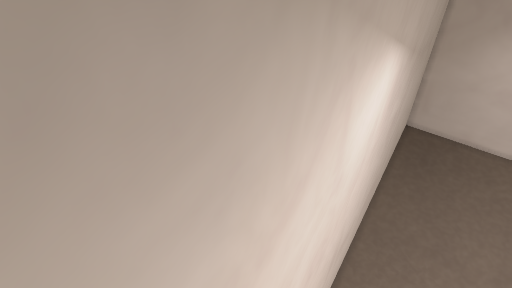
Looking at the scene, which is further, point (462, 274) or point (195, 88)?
point (462, 274)

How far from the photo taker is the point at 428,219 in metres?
2.768

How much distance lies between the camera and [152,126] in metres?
0.295

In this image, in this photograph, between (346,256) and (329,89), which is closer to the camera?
(329,89)

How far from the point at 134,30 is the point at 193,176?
0.553 ft

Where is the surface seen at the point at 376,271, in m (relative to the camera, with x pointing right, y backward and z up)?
(0.759, -2.535, -0.803)

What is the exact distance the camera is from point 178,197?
1.210ft

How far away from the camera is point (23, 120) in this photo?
0.657 feet

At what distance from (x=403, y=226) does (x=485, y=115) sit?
3.419 ft

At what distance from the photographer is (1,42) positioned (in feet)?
0.581

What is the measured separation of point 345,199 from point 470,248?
1598 millimetres

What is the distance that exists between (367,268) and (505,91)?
153.0cm

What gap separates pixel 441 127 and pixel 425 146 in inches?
7.83

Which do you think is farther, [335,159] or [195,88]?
[335,159]

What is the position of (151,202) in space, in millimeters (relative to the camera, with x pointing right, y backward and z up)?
(-86, -332, -48)

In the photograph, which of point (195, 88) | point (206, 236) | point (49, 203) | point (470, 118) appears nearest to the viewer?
point (49, 203)

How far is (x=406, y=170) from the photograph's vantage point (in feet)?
10.017

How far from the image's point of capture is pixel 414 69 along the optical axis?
212.9 cm

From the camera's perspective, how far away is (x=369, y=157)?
1.729m

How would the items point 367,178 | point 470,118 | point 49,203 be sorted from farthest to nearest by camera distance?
point 470,118 > point 367,178 > point 49,203

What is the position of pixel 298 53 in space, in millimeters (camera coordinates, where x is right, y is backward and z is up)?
(54, -508, 114)

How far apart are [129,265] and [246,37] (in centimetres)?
22.6

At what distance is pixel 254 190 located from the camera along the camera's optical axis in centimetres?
55.0
